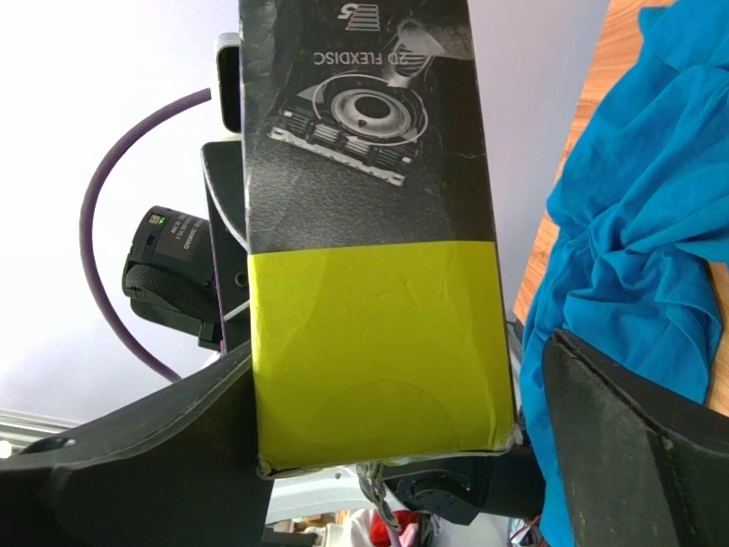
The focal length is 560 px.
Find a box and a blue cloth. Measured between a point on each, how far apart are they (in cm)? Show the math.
Box: at (380, 355), depth: about 11.0 cm
Blue cloth: at (687, 189), depth: about 34.6 cm
Gap across the image: about 19.0 cm
Depth gap = 34.6 - 11.0 = 23.6 cm
Distance = sqrt(gap across the image^2 + depth gap^2) = sqrt(19.0^2 + 23.6^2) = 30.3 cm
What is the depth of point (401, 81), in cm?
12.2
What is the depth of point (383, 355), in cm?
11.1
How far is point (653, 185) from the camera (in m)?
0.38
